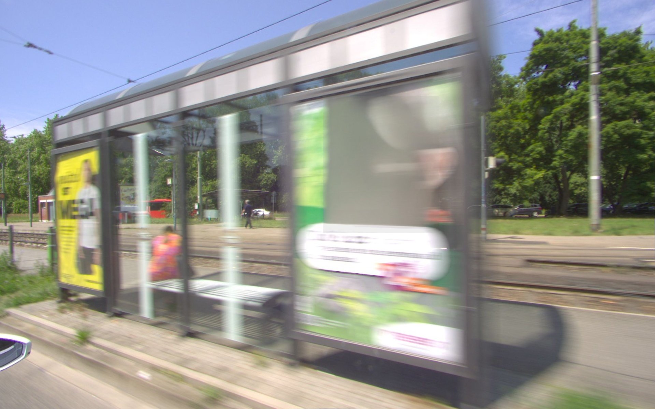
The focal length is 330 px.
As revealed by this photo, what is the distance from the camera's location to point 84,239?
4.35 meters

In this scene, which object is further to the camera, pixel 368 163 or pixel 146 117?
pixel 146 117

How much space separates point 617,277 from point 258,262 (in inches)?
313

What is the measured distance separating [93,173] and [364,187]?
3558mm

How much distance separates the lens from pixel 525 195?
2657 cm

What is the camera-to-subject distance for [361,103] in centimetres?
234

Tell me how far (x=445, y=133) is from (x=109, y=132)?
3957 millimetres

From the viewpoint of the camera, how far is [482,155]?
2.31 metres

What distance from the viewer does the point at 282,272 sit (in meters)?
8.40

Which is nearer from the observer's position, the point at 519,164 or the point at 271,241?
the point at 271,241

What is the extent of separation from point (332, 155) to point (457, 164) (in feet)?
2.93

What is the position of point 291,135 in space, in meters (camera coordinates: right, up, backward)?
(-0.28, 0.55, -2.57)

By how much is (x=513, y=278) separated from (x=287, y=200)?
5.99m

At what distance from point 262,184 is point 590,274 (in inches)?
2221

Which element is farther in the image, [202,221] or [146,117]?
[202,221]

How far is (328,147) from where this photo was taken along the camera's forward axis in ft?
8.17

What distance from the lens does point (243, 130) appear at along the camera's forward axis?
4166mm

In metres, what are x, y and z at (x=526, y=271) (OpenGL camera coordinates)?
(4.15, -1.23, -7.00)

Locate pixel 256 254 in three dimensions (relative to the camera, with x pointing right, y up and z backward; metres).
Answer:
(-2.23, -1.31, -10.46)

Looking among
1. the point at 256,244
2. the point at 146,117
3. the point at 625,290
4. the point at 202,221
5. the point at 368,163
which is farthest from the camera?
the point at 202,221

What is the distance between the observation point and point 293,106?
8.45 ft

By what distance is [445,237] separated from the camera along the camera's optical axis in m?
2.05

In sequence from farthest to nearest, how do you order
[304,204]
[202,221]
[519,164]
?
[202,221] → [519,164] → [304,204]
